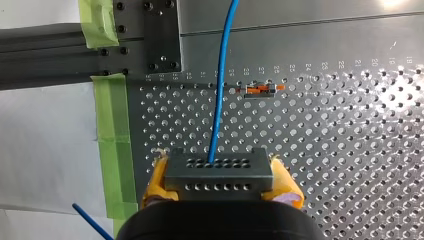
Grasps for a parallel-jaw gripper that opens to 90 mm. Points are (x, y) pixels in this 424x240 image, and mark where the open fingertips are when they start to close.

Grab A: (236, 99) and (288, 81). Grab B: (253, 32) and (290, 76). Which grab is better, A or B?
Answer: A

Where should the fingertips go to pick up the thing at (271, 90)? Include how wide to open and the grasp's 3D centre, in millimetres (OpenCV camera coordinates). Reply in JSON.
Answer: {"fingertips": [[261, 72], [261, 104]], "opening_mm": 29, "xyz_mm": [45, -36, 278]}

